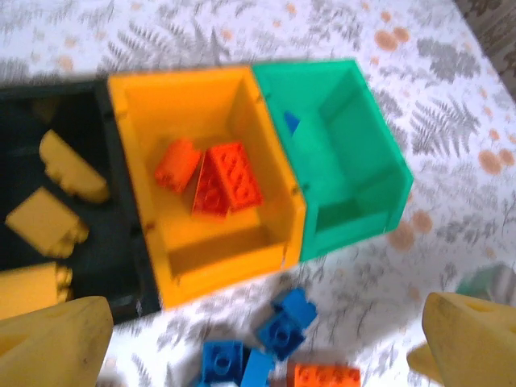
can u tell if the yellow block at (x=42, y=219) is left or right of gripper Left.
How distant is the orange bin at (x=210, y=108) from the gripper fingertips? About 244 mm.
Along the line the hand is pointing, how far ahead of the fingertips does the yellow block at (x=42, y=219) lie? About 129 mm.
